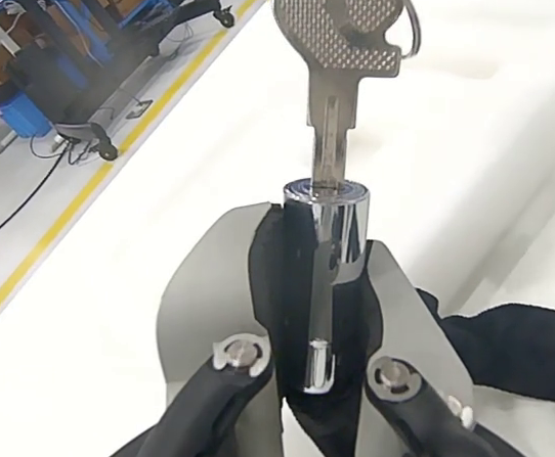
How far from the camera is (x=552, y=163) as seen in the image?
23.8 centimetres

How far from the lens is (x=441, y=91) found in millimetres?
277

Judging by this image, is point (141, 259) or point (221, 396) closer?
point (221, 396)

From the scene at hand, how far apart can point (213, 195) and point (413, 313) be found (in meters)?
0.219

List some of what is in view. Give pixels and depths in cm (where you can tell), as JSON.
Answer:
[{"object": "silver flat-headed key", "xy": [338, 21], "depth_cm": 10.6}, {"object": "thin ring", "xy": [414, 21]}, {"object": "chrome lock cylinder", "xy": [331, 216], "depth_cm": 10.9}]

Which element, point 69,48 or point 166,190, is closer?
point 166,190

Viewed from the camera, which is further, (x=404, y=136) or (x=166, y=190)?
(x=166, y=190)

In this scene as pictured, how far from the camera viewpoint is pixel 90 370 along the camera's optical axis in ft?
1.010

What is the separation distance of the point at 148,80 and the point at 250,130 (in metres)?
2.487

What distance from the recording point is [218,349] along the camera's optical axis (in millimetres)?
92

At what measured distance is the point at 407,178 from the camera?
0.239m

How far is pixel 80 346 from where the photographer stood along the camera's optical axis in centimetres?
32.9

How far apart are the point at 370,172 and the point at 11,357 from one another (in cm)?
28.6

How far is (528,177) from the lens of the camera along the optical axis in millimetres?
226

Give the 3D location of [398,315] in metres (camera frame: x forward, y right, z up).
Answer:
(0.103, 0.026, -0.019)

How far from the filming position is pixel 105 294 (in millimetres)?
278

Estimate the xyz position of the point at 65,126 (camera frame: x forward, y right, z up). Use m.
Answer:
(2.223, -0.924, 0.445)

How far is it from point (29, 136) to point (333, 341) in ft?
10.899
